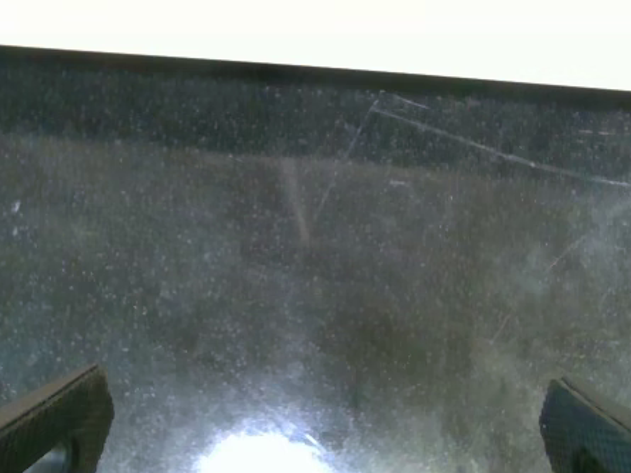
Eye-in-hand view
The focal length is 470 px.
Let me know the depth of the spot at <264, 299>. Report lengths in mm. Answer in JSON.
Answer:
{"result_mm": 374}
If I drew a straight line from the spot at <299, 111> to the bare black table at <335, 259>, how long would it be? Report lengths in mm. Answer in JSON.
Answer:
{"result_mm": 148}
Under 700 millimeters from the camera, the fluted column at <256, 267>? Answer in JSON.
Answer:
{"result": null}
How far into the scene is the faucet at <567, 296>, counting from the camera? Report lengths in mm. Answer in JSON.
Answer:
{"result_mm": null}
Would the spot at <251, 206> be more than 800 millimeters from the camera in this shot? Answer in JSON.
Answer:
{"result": false}
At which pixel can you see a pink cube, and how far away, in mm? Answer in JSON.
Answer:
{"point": null, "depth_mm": null}
